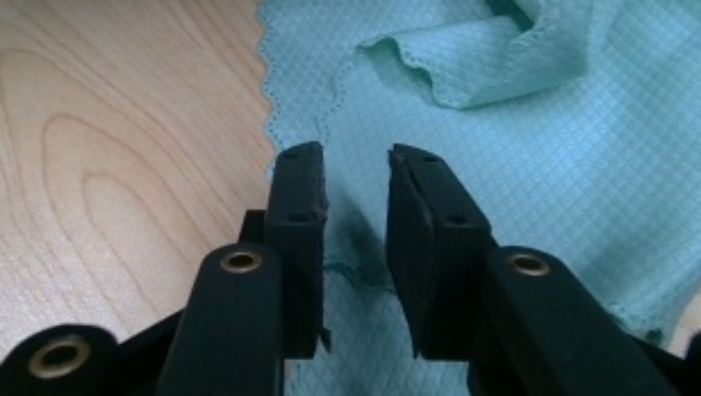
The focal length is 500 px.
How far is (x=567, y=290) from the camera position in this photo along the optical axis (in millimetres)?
66

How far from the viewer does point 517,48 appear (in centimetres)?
13.4

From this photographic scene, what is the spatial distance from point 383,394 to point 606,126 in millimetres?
92

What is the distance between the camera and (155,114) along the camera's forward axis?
0.418ft

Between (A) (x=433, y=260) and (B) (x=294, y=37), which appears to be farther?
(B) (x=294, y=37)

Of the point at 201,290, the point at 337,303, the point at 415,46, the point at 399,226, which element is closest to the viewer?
the point at 201,290

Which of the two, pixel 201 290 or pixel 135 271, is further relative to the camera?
pixel 135 271

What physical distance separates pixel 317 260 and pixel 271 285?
0.011 m

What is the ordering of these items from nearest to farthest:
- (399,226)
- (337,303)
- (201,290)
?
(201,290) < (399,226) < (337,303)

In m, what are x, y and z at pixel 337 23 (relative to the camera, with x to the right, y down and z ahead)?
(-0.004, -0.052, 0.145)

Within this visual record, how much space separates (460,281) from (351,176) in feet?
0.181

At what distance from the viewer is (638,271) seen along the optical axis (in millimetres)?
100

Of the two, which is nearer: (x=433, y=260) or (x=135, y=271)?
(x=433, y=260)

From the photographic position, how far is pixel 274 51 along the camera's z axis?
0.139 meters

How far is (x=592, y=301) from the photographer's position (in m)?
0.064

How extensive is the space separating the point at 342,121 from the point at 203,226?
45mm

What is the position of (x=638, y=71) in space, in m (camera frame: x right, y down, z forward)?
(0.078, -0.035, 0.138)

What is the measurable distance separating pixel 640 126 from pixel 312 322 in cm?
10.5

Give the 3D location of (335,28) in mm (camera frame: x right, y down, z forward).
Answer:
(-5, -50, 144)

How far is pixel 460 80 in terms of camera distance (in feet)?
0.447

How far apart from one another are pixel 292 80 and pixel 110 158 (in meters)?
0.052

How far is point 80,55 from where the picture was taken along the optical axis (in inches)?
5.27

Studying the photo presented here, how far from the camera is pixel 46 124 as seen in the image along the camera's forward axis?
0.406ft
